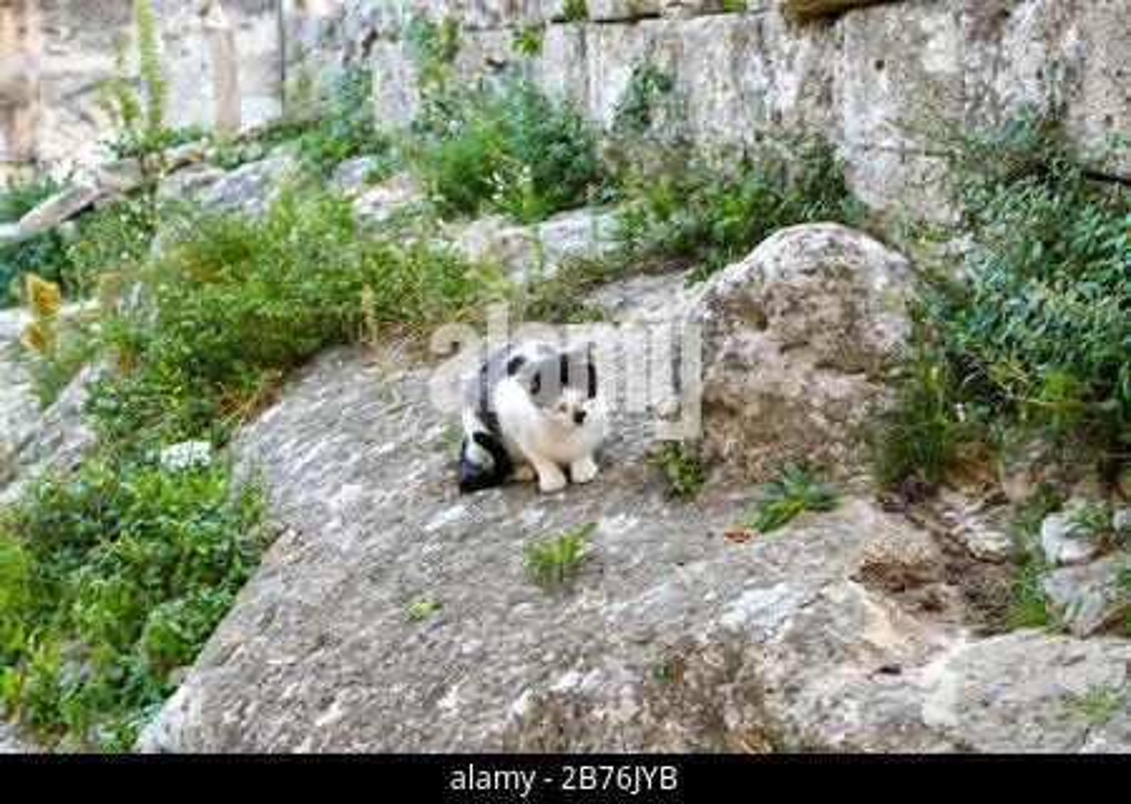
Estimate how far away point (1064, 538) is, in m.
3.67
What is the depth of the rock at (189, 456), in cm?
620.5
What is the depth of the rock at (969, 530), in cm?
398.4
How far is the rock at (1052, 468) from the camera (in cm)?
392.6
